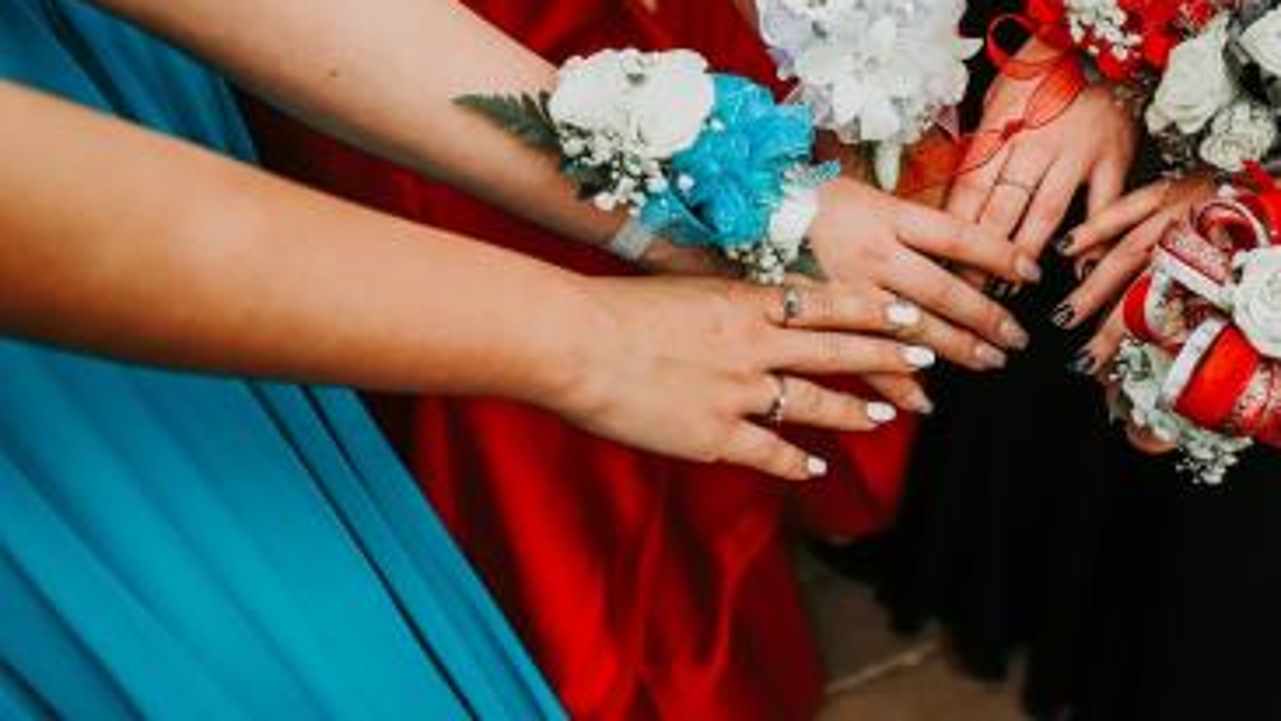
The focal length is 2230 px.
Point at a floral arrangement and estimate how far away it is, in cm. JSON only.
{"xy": [862, 15], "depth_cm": 95.8}
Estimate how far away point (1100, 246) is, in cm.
102.1
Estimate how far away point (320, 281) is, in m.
0.83
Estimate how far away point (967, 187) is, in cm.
104.4
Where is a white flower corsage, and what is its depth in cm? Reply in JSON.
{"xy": [680, 152], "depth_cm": 92.8}
